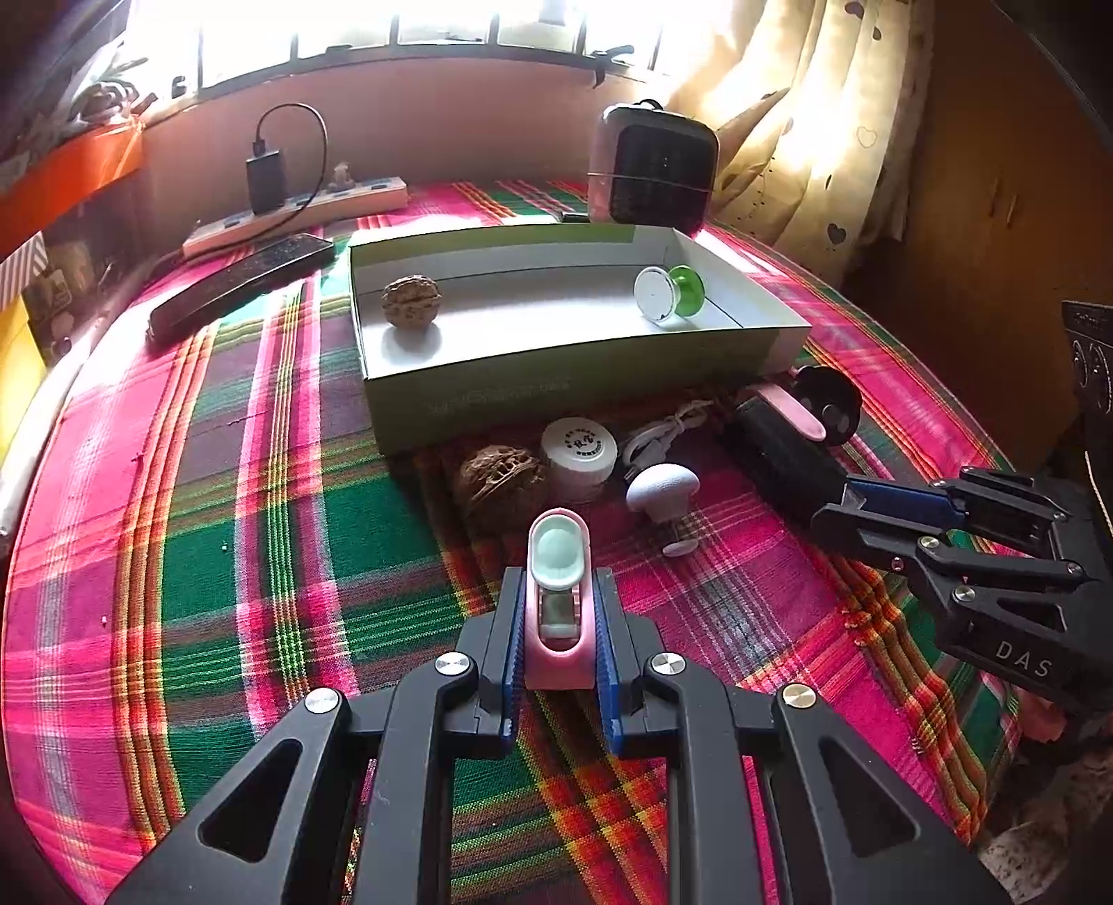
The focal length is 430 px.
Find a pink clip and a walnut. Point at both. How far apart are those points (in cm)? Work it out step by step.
Pink clip: at (562, 658), depth ≈ 9.6 cm
Walnut: at (411, 300), depth ≈ 19.5 cm
Gap in the image plane ≈ 15.0 cm
Depth gap = 19.5 - 9.6 = 9.9 cm
Distance = sqrt(gap in the image plane^2 + depth gap^2) = sqrt(15.0^2 + 9.9^2) = 18.0 cm
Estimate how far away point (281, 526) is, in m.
0.13
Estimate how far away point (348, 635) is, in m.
0.11
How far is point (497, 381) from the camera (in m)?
0.15
